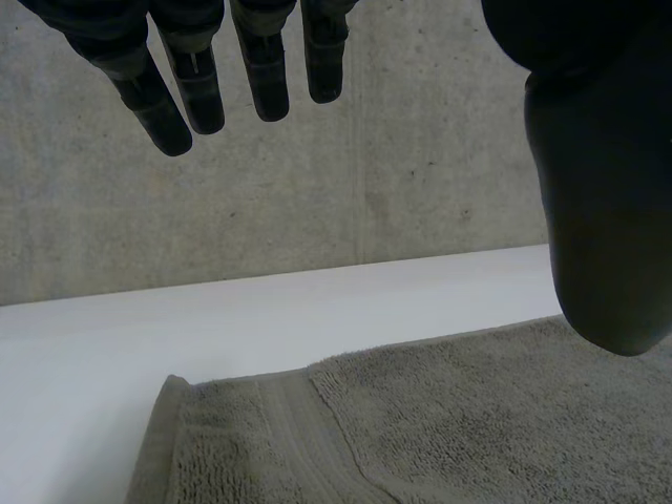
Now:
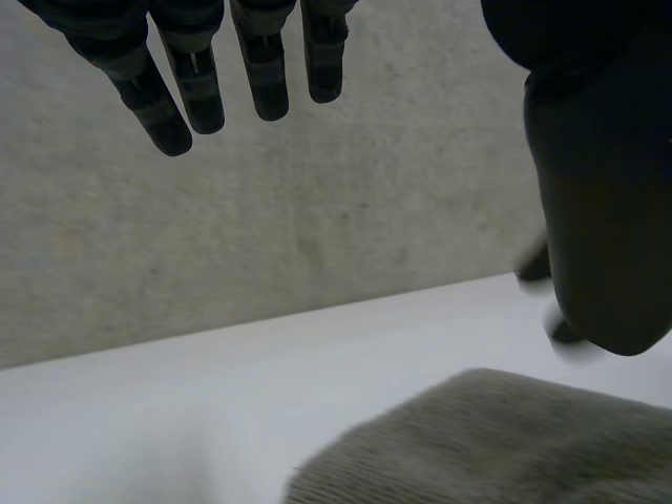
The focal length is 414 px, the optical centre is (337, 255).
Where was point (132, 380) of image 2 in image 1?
[218, 308]
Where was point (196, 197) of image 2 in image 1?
[274, 147]
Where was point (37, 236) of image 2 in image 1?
[135, 176]
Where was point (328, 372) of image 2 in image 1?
[397, 312]
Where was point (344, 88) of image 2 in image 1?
[421, 43]
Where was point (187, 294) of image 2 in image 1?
[261, 238]
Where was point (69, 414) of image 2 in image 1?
[170, 329]
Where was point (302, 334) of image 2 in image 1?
[369, 281]
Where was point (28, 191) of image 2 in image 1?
[129, 134]
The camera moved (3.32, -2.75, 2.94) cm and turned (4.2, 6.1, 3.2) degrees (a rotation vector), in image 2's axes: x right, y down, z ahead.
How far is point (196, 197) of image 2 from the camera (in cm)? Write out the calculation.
In image 1: (274, 147)
Lens distortion: small
Corrected for the turn = (274, 147) rotated by (-4.2, -6.1, -3.2) degrees = (224, 182)
Shift in x = 224 − 196 = 28 px
Pixels from centre = 224 − 337 = -113 px
Depth = (focal length × move right − pixels from centre × move ahead) ÷ shift = (414 × 3.32 − (-113) × 2.94) ÷ 28 = (1374.48 − (-332.22)) ÷ 28 = 1706.7 ÷ 28 = 61.0 cm
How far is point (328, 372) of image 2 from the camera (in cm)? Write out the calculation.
In image 1: (397, 312)
Lens distortion: small
Corrected for the turn = (397, 312) rotated by (-4.2, -6.1, -3.2) degrees = (357, 340)
Shift in y = 340 − 372 = -32 px
Pixels from centre = 340 − 255 = 85 px
Depth = (focal length × move down − pixels from centre × move ahead) ÷ shift = (414 × (-2.75) − 85 × 2.94) ÷ (-32) = (-1138.5 − 249.9) ÷ (-32) = -1388.4 ÷ (-32) = 43.4 cm
